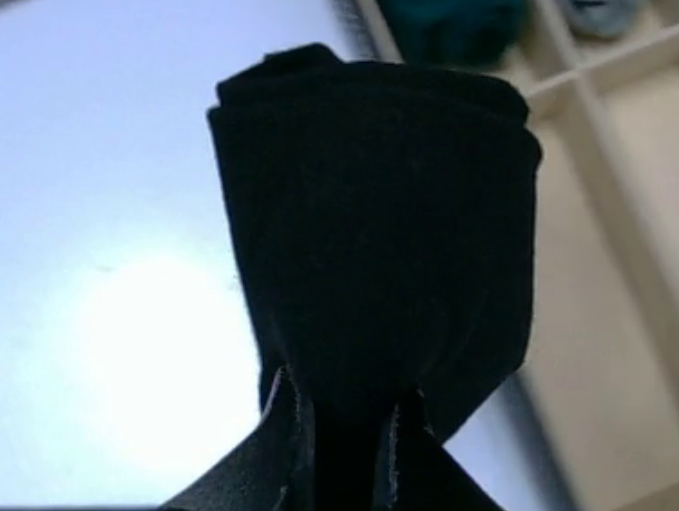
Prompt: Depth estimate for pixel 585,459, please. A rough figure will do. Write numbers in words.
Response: twenty-eight centimetres

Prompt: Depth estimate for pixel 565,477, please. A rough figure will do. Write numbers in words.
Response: twenty-four centimetres

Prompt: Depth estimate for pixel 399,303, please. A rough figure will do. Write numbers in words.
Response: thirteen centimetres

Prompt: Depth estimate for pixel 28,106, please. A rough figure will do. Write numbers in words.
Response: thirty-two centimetres

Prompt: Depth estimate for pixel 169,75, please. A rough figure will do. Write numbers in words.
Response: thirty-one centimetres

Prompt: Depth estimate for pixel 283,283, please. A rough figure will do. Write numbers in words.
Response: thirteen centimetres

